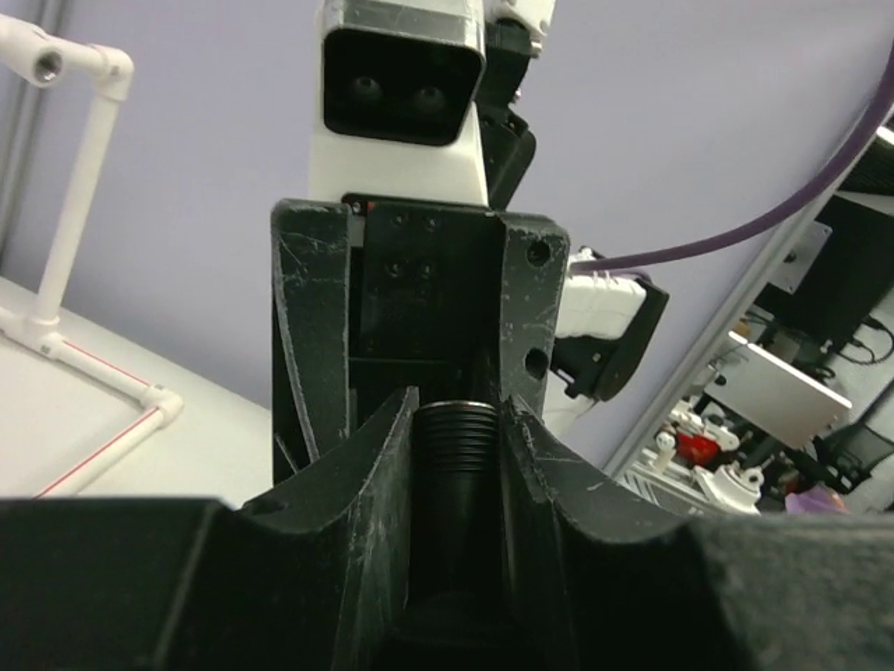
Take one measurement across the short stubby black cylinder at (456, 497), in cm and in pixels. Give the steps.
Real span ≈ 3.9 cm
Edges: (456, 401), (456, 592)
Span in pixels = 592 − 401 = 191 px
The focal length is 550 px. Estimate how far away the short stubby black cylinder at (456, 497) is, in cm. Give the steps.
Distance from the camera = focal length × real span / span in pixels = 550 × 3.9 / 191 = 11.2 cm
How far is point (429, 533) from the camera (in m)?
0.112
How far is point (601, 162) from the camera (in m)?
0.742
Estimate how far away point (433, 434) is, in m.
0.122
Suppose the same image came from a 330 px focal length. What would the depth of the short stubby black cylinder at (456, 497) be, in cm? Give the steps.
Distance from the camera = focal length × real span / span in pixels = 330 × 3.9 / 191 = 6.7 cm
